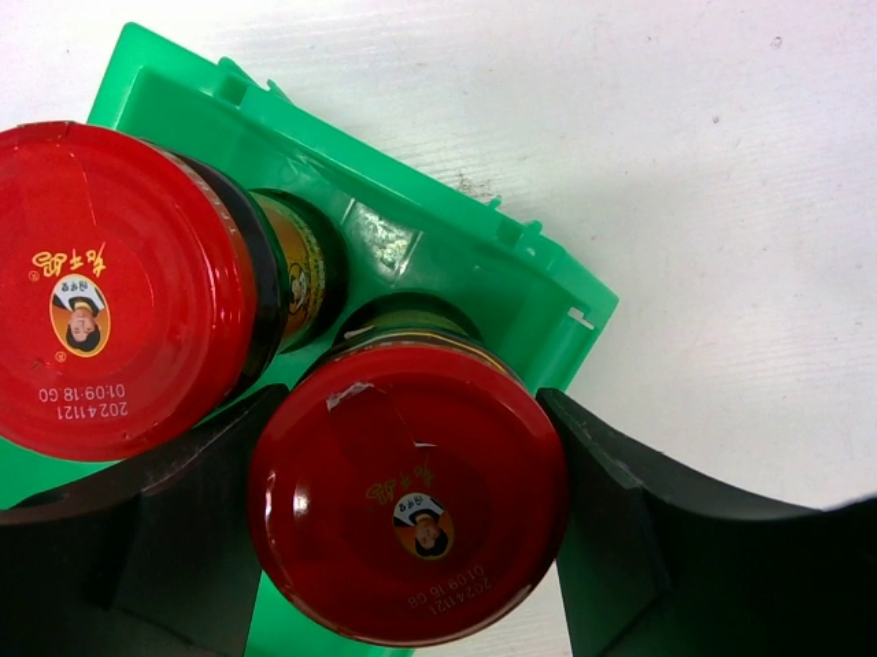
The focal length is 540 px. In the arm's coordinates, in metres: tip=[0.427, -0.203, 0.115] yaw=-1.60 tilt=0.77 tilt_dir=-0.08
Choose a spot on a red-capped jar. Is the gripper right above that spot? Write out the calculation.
Red-capped jar: pixel (409, 492)
Going straight down, the gripper lands at: (413, 398)
Offset right in the picture ≈ -0.001 m
Offset up in the picture ≈ -0.007 m
Picture right, in the arm's axes = (cos(yaw), sin(yaw)) = (cos(-1.60), sin(-1.60)) = (-0.029, -1.000)
Picture up, in the arm's axes = (-sin(yaw), cos(yaw)) = (1.000, -0.029)
Move = offset right * picture right + offset up * picture up = -0.001 * (-0.029, -1.000) + (-0.007) * (1.000, -0.029) = (-0.007, 0.001) m
New position = tip + move = (0.427, -0.203) + (-0.007, 0.001) = (0.420, -0.202) m
Distance to move = sqrt((-0.007)^2 + 0.001^2) = 0.007 m
Lined up (within 0.02 m)? 0.007 < 0.02, so yes
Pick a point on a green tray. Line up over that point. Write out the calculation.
Green tray: pixel (418, 236)
Going straight down, the gripper lands at: (413, 398)
Offset right in the picture ≈ 0.004 m
Offset up in the picture ≈ 0.050 m
Picture right, in the arm's axes = (cos(yaw), sin(yaw)) = (cos(-1.60), sin(-1.60)) = (-0.029, -1.000)
Picture up, in the arm's axes = (-sin(yaw), cos(yaw)) = (1.000, -0.029)
Move = offset right * picture right + offset up * picture up = 0.004 * (-0.029, -1.000) + 0.050 * (1.000, -0.029) = (0.050, -0.005) m
New position = tip + move = (0.427, -0.203) + (0.050, -0.005) = (0.477, -0.208) m
Distance to move = sqrt(0.050^2 + (-0.005)^2) = 0.050 m
Lined up before moving (within 0.02 m)? 0.050 >= 0.02, so no
